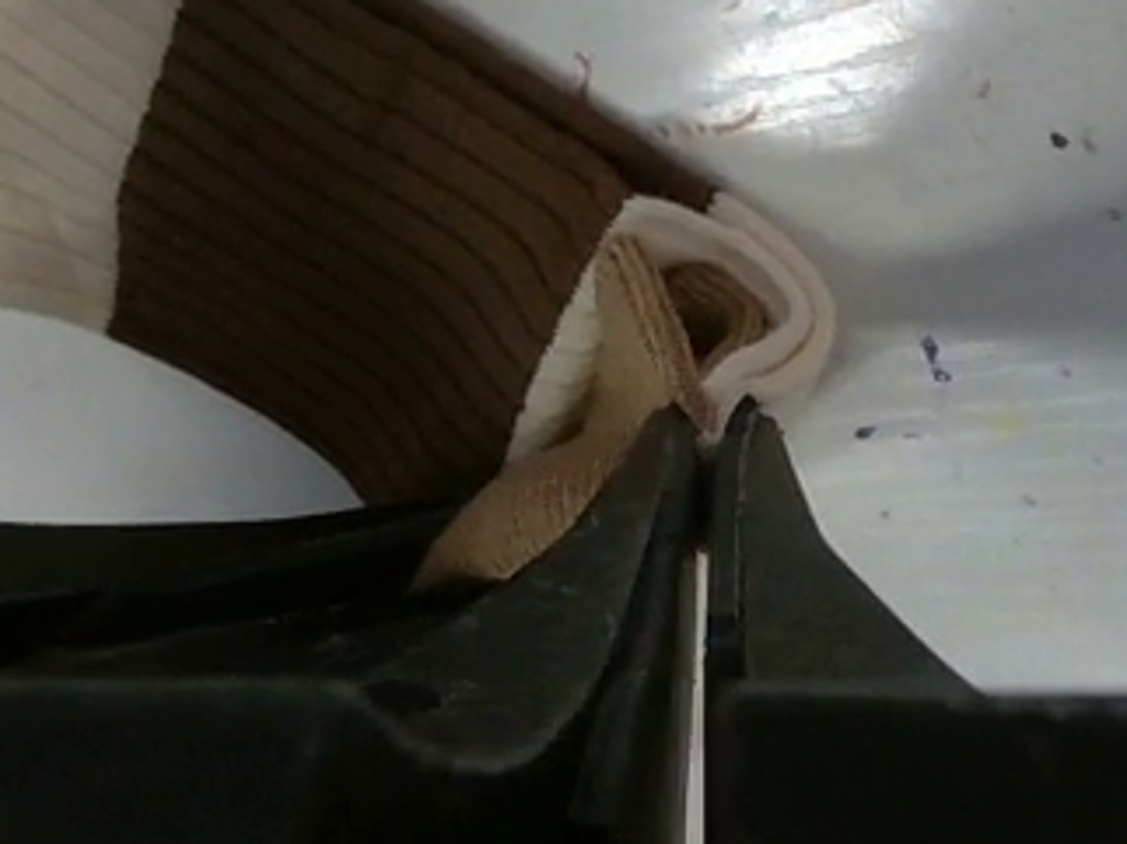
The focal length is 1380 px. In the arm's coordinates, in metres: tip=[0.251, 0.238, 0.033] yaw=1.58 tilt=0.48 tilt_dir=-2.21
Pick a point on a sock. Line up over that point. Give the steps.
Sock: pixel (117, 103)
Going straight down, the gripper lands at: (778, 358)
Error right in the image ~ -0.096 m
Error up in the image ~ 0.017 m
Image right, in the arm's axes = (cos(yaw), sin(yaw)) = (cos(1.58), sin(1.58)) = (-0.009, 1.000)
Image up, in the arm's axes = (-sin(yaw), cos(yaw)) = (-1.000, -0.009)
Move = error right * image right + error up * image up = -0.096 * (-0.009, 1.000) + 0.017 * (-1.000, -0.009) = (-0.016, -0.096) m
Goal = tip + move = (0.251, 0.238) + (-0.016, -0.096) = (0.235, 0.142) m
Length of the move = sqrt((-0.016)**2 + (-0.096)**2) = 0.097 m
Lined up before the move (within 0.02 m)? 0.097 >= 0.02, so no
